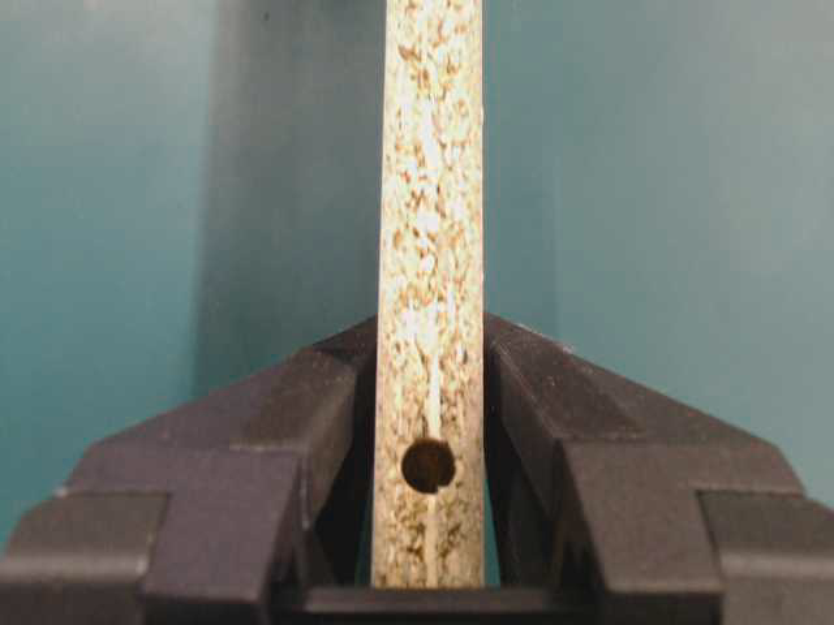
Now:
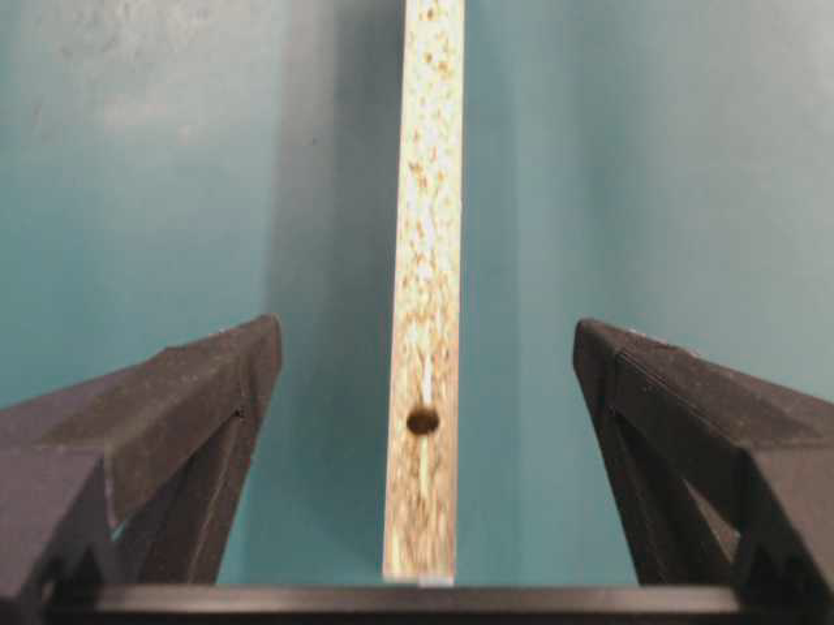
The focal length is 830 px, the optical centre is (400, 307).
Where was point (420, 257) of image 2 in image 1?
[419, 199]
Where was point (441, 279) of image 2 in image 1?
[453, 234]
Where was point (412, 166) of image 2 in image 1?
[405, 52]
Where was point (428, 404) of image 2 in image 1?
[435, 437]
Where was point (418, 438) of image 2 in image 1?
[422, 497]
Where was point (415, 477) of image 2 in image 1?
[418, 557]
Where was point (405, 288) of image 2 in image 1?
[398, 249]
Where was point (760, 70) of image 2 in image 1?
out of view
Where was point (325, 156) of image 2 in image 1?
[282, 51]
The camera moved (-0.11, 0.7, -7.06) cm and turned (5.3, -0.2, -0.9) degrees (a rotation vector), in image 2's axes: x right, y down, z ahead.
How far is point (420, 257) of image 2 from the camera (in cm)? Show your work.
In image 1: (419, 199)
Lens distortion: small
Without the rotation = (419, 199) rotated by (-5.3, 0.2, 0.9) degrees = (423, 277)
Disparity in y = 277 - 257 = 20 px
Pixels from centre = 277 - 307 = -30 px
Depth = (focal length * move down - pixels from centre * move ahead) / disparity = (830 * 0.7 - (-30) * (-7.06)) / 20 = (581 - 211.8) / 20 = 369.2 / 20 = 18.5 cm
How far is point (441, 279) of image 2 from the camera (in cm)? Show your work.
In image 1: (453, 234)
Lens distortion: small
Without the rotation = (453, 234) rotated by (-5.3, 0.2, 0.9) degrees = (456, 312)
Disparity in y = 312 - 279 = 33 px
Pixels from centre = 312 - 307 = 5 px
Depth = (focal length * move down - pixels from centre * move ahead) / disparity = (830 * 0.7 - 5 * (-7.06)) / 33 = (581 - (-35.3)) / 33 = 616.3 / 33 = 18.7 cm
